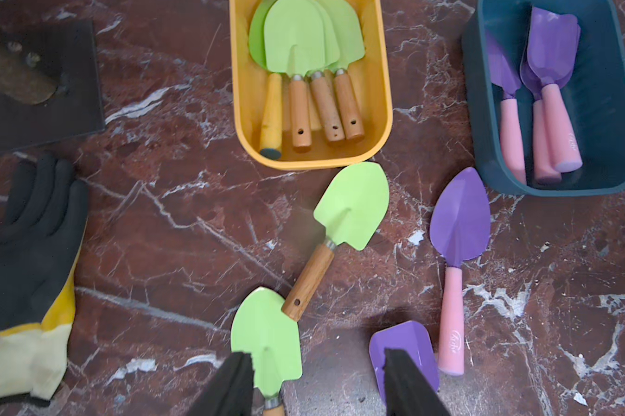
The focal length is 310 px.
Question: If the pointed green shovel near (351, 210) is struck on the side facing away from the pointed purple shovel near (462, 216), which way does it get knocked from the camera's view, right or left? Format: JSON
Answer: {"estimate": "right"}

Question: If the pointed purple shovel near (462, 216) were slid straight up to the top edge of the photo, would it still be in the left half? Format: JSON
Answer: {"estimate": "no"}

